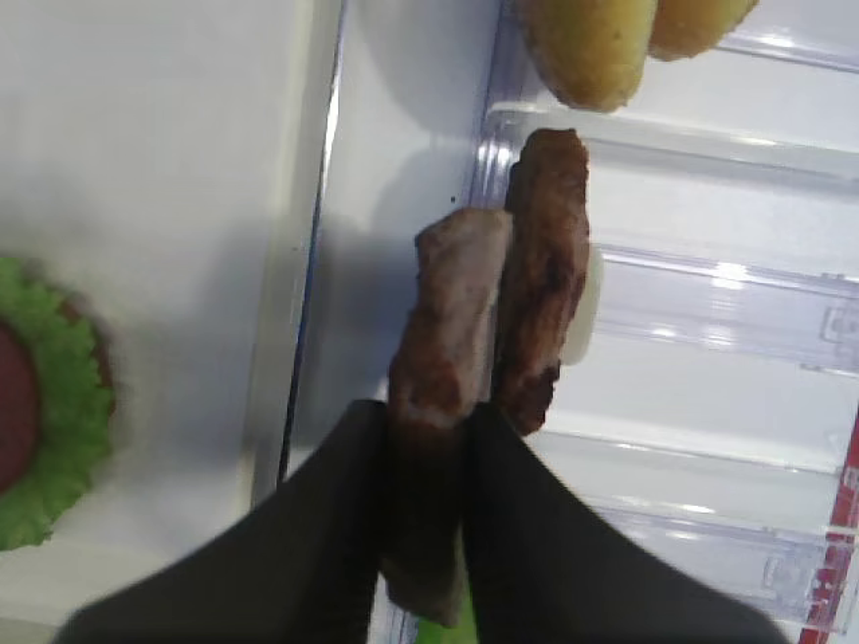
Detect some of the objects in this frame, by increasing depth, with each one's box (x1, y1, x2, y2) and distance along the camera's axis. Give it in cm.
1. yellow bread roll: [517, 0, 656, 111], 15.7 cm
2. yellow bread roll: [650, 0, 757, 60], 17.1 cm
3. dark red round food: [0, 322, 40, 494], 22.9 cm
4. green lettuce: [0, 258, 113, 551], 23.7 cm
5. white tray: [0, 0, 338, 624], 24.2 cm
6. clear plastic container: [298, 0, 859, 632], 26.1 cm

